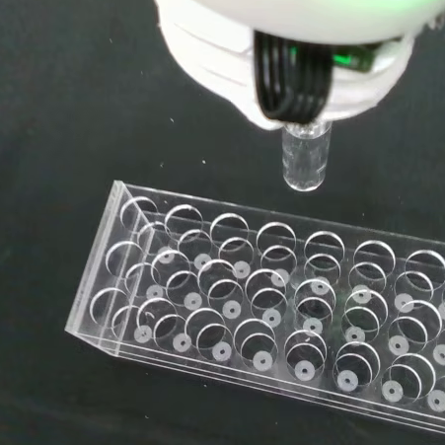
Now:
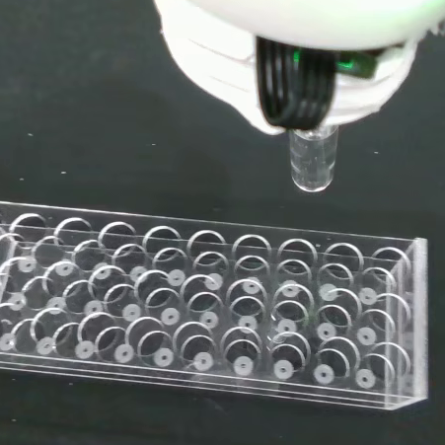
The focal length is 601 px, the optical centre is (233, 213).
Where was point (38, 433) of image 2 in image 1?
[171, 433]
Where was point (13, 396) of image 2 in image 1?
[146, 391]
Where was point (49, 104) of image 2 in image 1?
[190, 89]
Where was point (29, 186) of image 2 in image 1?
[167, 174]
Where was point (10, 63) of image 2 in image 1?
[151, 45]
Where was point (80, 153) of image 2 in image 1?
[220, 142]
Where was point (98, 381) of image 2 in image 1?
[233, 385]
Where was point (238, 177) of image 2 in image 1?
[388, 179]
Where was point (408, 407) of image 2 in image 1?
out of view
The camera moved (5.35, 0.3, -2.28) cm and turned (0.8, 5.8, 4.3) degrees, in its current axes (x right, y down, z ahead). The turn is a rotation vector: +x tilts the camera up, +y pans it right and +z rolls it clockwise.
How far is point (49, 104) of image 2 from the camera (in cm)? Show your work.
In image 1: (190, 89)
Lens distortion: small
Corrected for the turn = (190, 89) rotated by (-0.8, -5.8, -4.3) degrees = (119, 102)
Shift in x = 119 - 49 = 70 px
Pixels from centre = 119 - 233 = -114 px
Depth = (focal length * move right - pixels from centre * move ahead) / shift = (601 * 5.35 - (-114) * (-2.28)) / 70 = (3215.35 - 259.92) / 70 = 2955.43 / 70 = 42.2 cm
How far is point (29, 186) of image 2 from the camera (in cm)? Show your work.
In image 1: (167, 174)
Lens distortion: small
Corrected for the turn = (167, 174) rotated by (-0.8, -5.8, -4.3) degrees = (102, 189)
Shift in x = 102 - 29 = 73 px
Pixels from centre = 102 - 233 = -131 px
Depth = (focal length * move right - pixels from centre * move ahead) / shift = (601 * 5.35 - (-131) * (-2.28)) / 73 = (3215.35 - 298.68) / 73 = 2916.67 / 73 = 40.0 cm
